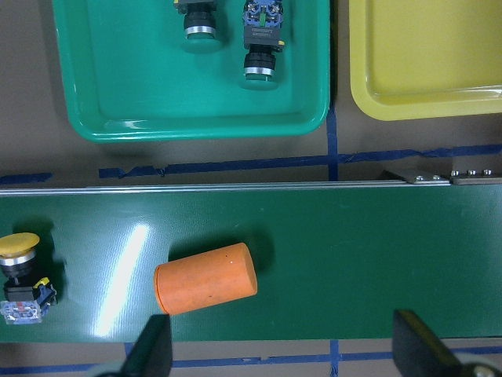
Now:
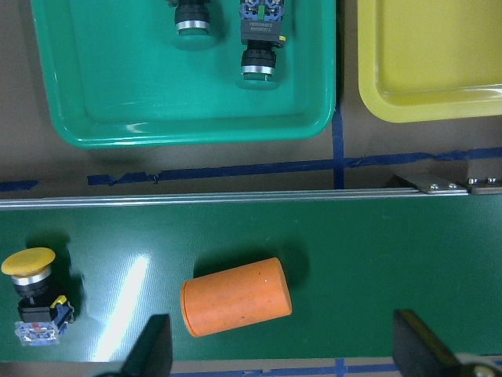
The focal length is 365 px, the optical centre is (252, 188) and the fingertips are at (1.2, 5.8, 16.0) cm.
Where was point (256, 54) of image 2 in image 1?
[258, 57]
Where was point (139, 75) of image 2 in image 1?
[149, 76]
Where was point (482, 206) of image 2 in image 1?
[461, 195]
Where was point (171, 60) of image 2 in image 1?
[179, 62]
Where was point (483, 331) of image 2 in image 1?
[463, 315]
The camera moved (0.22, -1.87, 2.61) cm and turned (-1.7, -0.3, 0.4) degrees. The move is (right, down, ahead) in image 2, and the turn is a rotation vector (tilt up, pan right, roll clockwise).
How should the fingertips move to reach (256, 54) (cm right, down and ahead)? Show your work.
Match in image 1: (258, 57)
Lens distortion: small
With the camera's turn undone = (258, 57) rotated by (1.7, 0.3, -0.4) degrees = (259, 45)
Shift in y = 45 − 54 = -9 px, too small to triangulate
Depth by eye ≈ 30.3 cm
Right of the camera = (x − centre x) × depth / focal length = (256 − 252) × 30.3 / 365 = 0.3 cm
Down from the camera = (y − centre y) × depth / focal length = (54 − 188) × 30.3 / 365 = -11.1 cm
Offset = (right, down, depth) − fingertips = (0.3, -11.1, 30.3) − (1.2, 5.8, 16.0) = (-0.9, -16.9, 14.3) cm
Between the fingers? no
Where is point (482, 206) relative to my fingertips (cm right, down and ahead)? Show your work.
Match in image 1: (461, 195)
Lens distortion: small
With the camera's turn undone = (461, 195) rotated by (1.7, 0.3, -0.4) degrees = (464, 183)
Shift in y = 183 − 206 = -23 px
Pixels from centre = 183 − 188 = -5 px
Depth = (focal length × move down − pixels from centre × move ahead) / shift = (365 × (-1.87) − (-5) × 2.61) / (-23) = (-682.55 − (-13.05)) / (-23) = -669.5 / (-23) = 29.1 cm
Right of the camera = (x − centre x) × depth / focal length = (482 − 252) × 29.1 / 365 = 18.3 cm
Down from the camera = (y − centre y) × depth / focal length = (206 − 188) × 29.1 / 365 = 1.4 cm
Offset = (right, down, depth) − fingertips = (18.3, 1.4, 29.1) − (1.2, 5.8, 16.0) = (17.1, -4.4, 13.1) cm
Between the fingers? no
